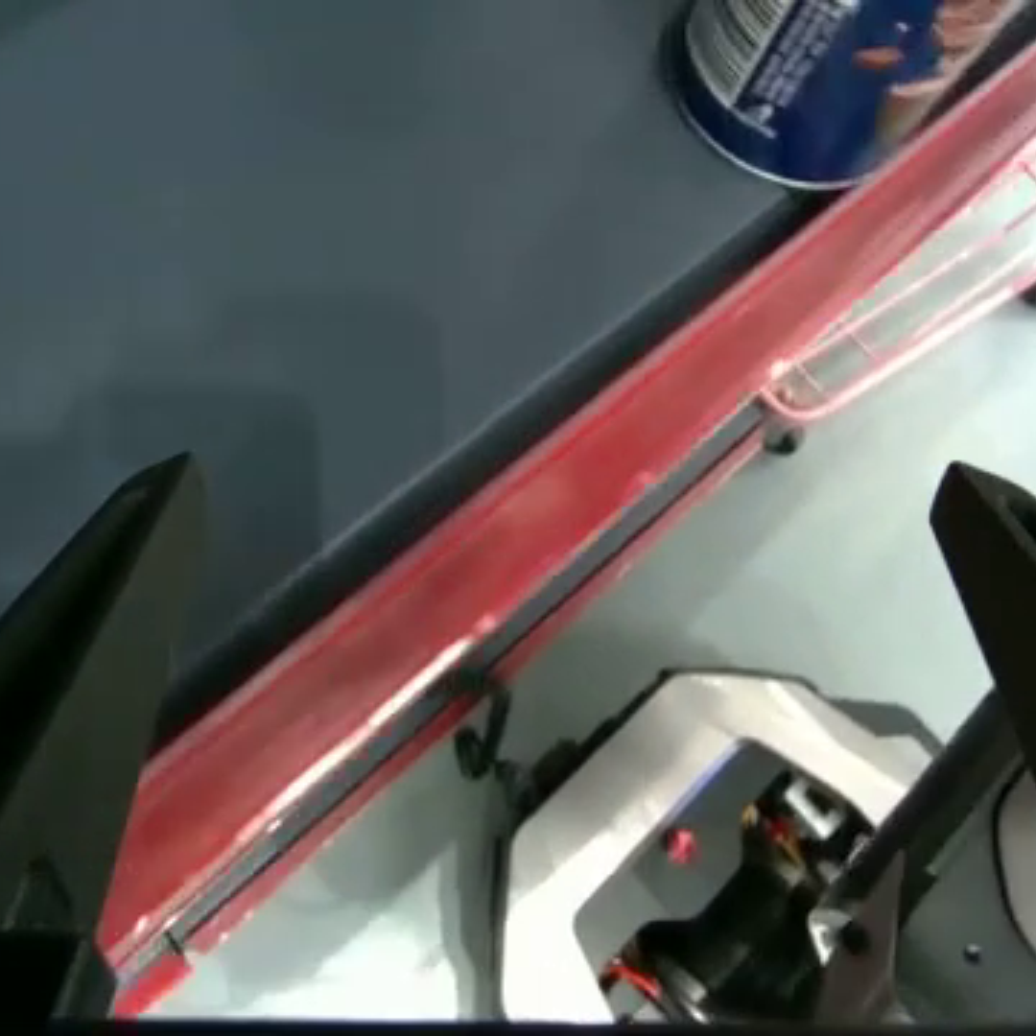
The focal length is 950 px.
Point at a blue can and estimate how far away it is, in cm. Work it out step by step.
Location: (798, 67)
Opposite edges: (680, 94), (890, 94)
Span in the image = 890 - 680 = 210 px
Real span: about 4.8 cm
Distance = focal length * real span / span in the image = 950 * 4.8 / 210 = 21.7 cm
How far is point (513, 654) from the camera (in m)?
1.074
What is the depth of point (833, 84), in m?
0.206
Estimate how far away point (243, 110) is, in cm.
21.3
